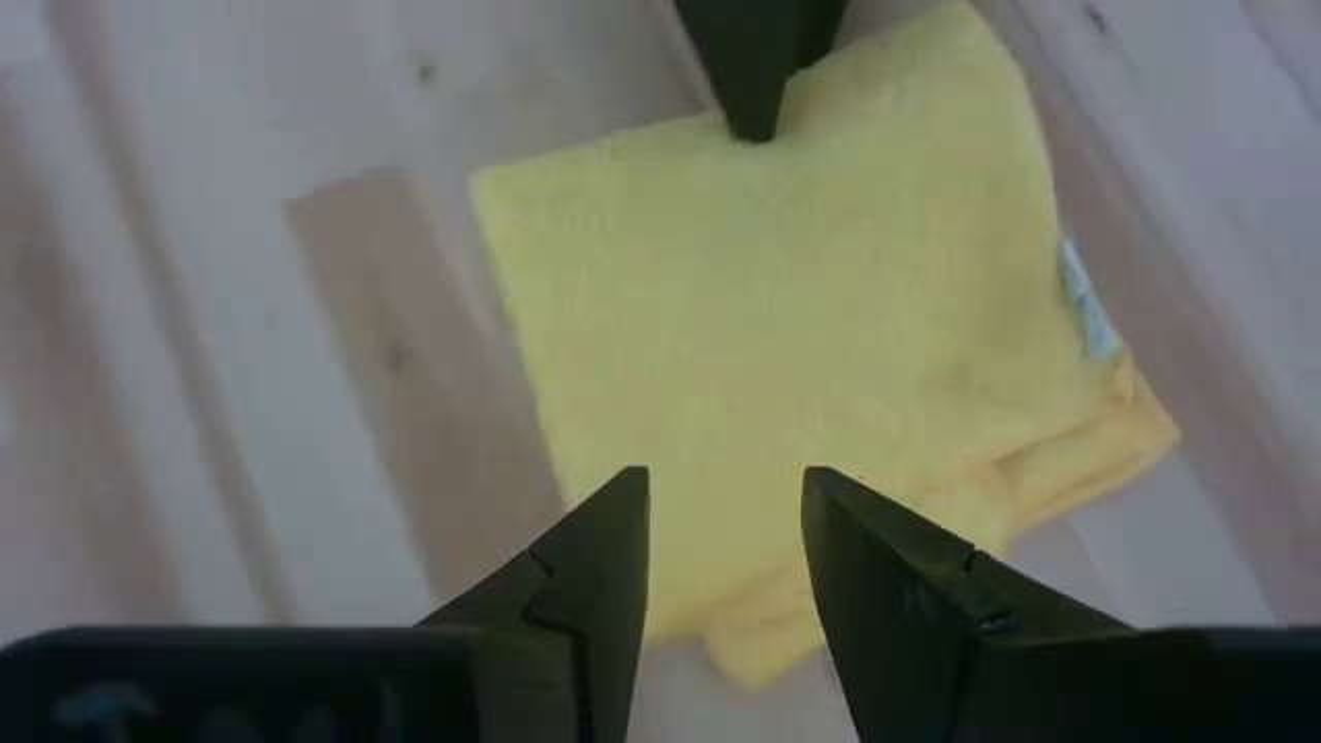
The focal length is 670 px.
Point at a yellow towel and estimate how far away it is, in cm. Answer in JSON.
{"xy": [806, 372], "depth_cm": 19.3}
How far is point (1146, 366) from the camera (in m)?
0.215
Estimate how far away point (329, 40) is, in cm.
21.8
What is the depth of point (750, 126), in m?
0.193
